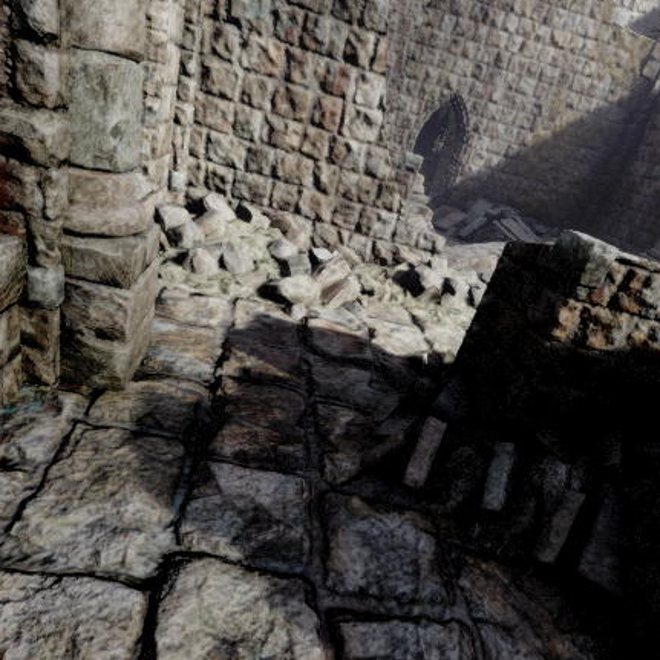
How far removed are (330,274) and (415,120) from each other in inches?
490

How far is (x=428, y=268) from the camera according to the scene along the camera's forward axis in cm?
865

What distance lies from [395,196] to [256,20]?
338 centimetres

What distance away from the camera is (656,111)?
704 inches

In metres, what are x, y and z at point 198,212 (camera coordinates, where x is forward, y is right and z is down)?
(8.90, -2.36, -2.03)

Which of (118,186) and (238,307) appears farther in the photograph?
(238,307)

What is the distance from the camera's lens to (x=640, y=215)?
1717 centimetres

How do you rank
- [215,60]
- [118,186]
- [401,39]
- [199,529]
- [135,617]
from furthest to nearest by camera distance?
[401,39]
[215,60]
[118,186]
[199,529]
[135,617]

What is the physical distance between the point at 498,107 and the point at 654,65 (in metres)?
4.99

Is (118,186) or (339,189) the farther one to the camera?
(339,189)

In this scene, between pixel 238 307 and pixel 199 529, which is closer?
pixel 199 529

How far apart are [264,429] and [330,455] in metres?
0.61

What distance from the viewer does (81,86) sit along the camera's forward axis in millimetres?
3333

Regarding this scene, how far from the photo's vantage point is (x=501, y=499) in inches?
143

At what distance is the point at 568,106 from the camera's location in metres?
18.3

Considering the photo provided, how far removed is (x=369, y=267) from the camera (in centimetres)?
925

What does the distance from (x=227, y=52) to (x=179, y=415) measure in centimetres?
637

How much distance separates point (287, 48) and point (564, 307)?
251 inches

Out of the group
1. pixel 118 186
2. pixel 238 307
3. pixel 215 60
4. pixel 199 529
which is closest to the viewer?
pixel 199 529

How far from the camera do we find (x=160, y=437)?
3.67 m

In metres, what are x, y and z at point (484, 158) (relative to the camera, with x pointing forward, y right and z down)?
(18.71, 5.41, -5.92)

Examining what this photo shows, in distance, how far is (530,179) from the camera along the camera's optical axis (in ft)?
62.7

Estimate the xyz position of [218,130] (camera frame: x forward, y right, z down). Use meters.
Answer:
(8.43, -1.86, -3.19)
